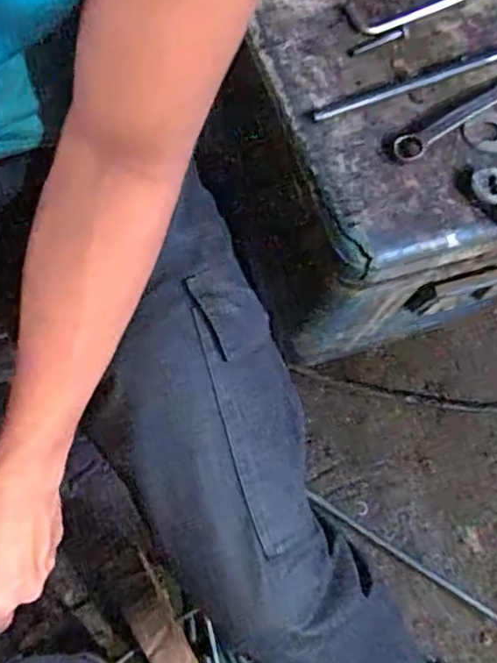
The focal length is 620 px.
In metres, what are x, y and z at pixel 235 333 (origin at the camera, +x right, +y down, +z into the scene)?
(-0.010, 0.001, 0.418)

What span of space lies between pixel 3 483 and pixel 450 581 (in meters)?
0.635

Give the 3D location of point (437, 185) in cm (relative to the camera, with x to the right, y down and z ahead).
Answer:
(16.6, -13.1, 56.5)

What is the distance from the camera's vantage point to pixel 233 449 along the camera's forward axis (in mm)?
414

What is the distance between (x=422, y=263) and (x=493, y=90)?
20.0 centimetres

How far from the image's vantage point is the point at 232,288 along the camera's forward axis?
0.431 m

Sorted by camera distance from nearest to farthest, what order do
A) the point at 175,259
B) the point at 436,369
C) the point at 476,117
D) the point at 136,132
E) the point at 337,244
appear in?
the point at 136,132
the point at 175,259
the point at 337,244
the point at 476,117
the point at 436,369

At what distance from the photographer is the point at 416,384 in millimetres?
905

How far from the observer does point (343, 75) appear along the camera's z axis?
60.4 centimetres

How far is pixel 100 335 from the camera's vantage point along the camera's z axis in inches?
14.55

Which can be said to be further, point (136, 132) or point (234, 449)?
point (234, 449)

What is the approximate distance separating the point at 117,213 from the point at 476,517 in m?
0.729

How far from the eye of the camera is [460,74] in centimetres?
62.2

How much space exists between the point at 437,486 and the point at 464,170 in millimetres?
466

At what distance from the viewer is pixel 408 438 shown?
88.3 cm

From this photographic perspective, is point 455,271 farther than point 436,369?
No

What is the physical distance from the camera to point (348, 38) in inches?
24.38

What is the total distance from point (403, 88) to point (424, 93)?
0.021 meters

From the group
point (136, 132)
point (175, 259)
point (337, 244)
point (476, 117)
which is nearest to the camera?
point (136, 132)

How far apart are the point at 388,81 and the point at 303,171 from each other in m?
0.135

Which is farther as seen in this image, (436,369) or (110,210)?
(436,369)

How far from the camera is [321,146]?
0.566 metres

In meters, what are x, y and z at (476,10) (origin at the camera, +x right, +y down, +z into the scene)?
(0.230, -0.328, 0.648)
